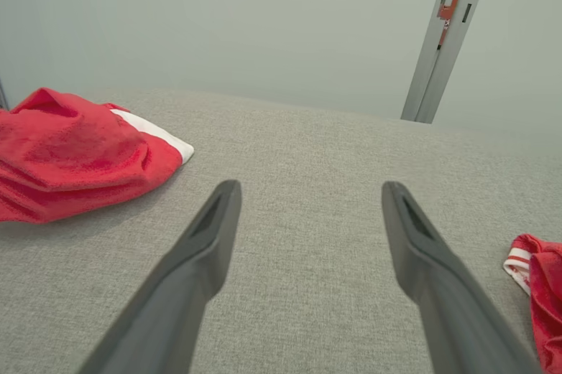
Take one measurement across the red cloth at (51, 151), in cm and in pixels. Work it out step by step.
Real size ≈ 8.9 cm
Endpoints: (35, 91), (69, 215)
Size in the image = √((69 - 35)² + (215 - 91)²) = 129 px
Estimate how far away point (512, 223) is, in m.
0.303
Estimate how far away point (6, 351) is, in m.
0.178
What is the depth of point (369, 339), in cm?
20.6
